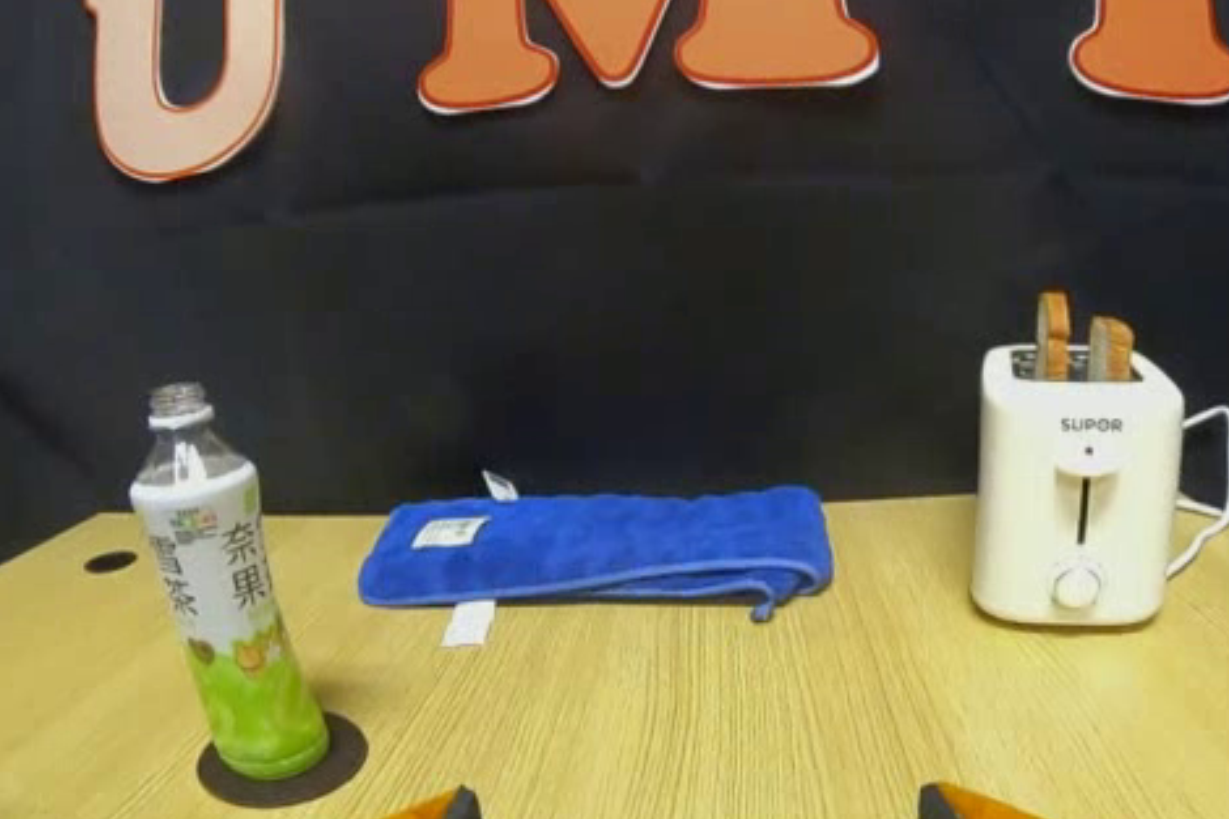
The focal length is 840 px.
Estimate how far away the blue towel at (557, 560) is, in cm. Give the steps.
True size ≈ 35.7 cm
Edges: (361, 567), (826, 551)
Size in the image = √((826 − 361)² + (567 − 551)²) = 465 px
Distance from the camera = focal length × true size ÷ size in the image = 840 × 35.7 ÷ 465 = 64.5 cm
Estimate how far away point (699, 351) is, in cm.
72.5
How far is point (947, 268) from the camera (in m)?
0.68
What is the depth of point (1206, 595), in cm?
51.2
